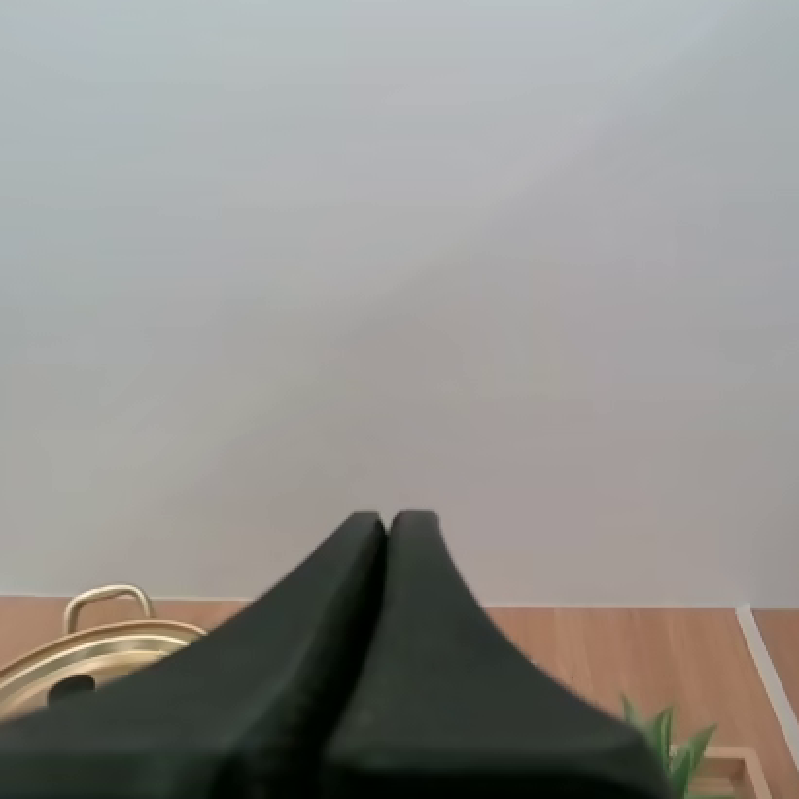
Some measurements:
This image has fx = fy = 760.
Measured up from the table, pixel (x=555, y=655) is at 0 mm.
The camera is 389 mm above the table.
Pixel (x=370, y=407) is 170 mm above the table.
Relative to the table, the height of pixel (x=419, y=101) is 378 mm.
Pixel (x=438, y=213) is 308 mm above the table.
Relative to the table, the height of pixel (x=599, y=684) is 0 mm.
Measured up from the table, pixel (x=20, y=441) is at 143 mm.
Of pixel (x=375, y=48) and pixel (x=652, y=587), pixel (x=375, y=48) is higher.
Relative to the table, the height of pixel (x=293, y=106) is 378 mm.
